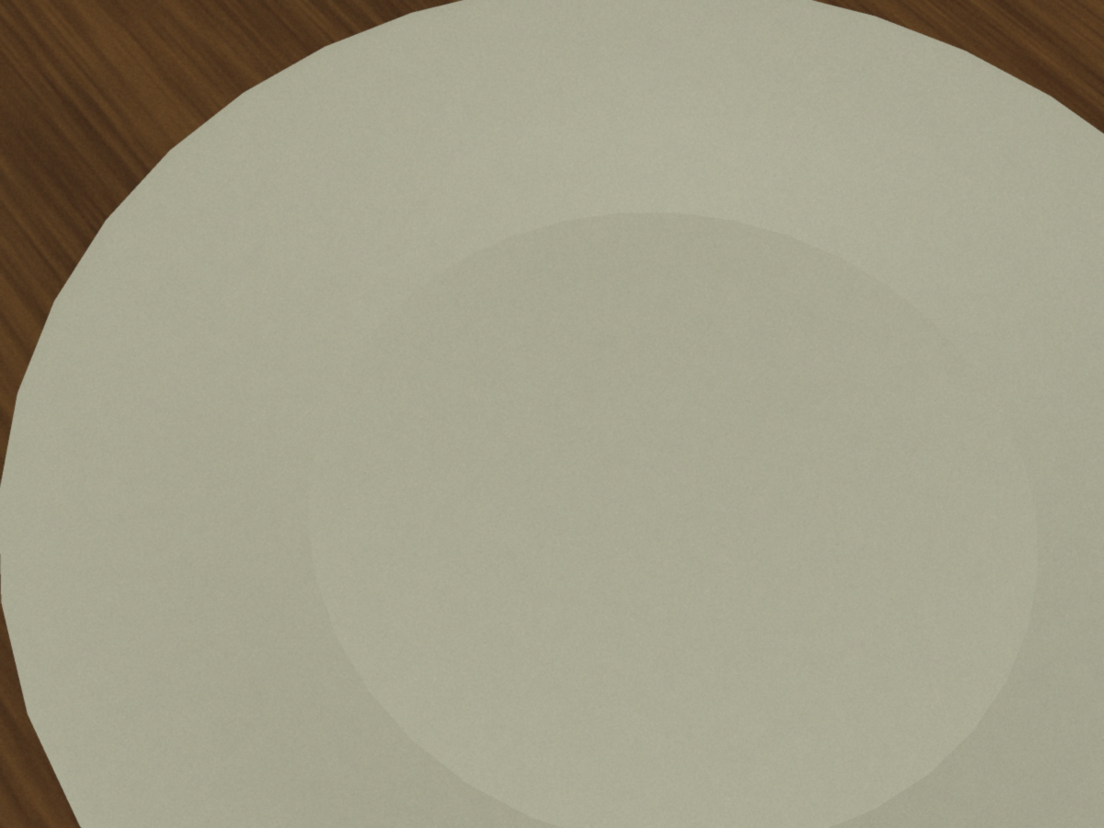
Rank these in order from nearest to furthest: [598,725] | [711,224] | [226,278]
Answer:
[598,725], [226,278], [711,224]

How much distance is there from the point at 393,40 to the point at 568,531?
0.114 meters

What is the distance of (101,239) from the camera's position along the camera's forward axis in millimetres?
295

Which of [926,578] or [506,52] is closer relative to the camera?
[926,578]

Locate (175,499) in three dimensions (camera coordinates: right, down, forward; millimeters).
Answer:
(-67, 15, 277)

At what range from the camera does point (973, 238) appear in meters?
0.320

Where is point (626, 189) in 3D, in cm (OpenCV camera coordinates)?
(1.6, -4.8, 32.9)

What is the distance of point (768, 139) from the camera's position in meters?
0.332

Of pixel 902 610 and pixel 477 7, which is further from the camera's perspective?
pixel 477 7

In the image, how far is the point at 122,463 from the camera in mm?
276

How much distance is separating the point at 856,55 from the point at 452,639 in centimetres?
15.6

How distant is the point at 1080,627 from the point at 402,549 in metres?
0.122

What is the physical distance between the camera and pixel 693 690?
0.270 meters

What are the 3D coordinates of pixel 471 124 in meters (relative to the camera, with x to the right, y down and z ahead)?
(-0.017, -0.061, 0.328)

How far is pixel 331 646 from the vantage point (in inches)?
10.67

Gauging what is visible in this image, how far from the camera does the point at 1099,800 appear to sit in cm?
25.4

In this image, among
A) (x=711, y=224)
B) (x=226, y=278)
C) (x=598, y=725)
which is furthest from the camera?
(x=711, y=224)

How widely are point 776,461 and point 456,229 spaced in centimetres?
8.2

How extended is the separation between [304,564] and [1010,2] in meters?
0.221

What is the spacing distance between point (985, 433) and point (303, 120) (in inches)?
5.91

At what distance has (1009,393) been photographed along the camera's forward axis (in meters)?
0.306

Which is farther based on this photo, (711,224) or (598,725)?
(711,224)

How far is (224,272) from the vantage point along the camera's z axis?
0.302m
